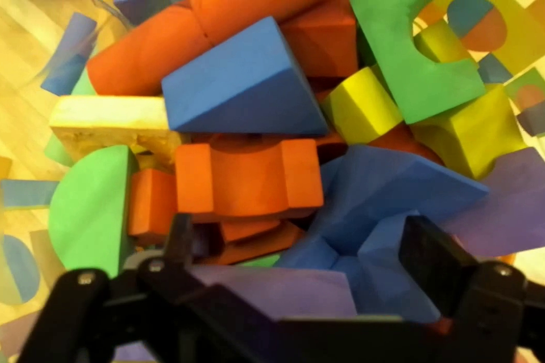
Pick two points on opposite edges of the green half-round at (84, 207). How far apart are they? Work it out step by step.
True size: about 4.3 cm
Edge pixels: (50, 204), (126, 212)
Apparent size = sqrt((126 - 50)^2 + (212 - 204)^2) = 76 px
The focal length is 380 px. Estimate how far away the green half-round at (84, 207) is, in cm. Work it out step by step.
Depth = focal length * true size / apparent size = 380 * 4.3 / 76 = 21.5 cm
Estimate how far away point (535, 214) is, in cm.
19.0
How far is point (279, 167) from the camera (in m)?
0.206
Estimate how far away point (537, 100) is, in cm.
20.2
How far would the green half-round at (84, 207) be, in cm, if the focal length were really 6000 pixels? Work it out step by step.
Depth = focal length * true size / apparent size = 6000 * 4.3 / 76 = 339.5 cm
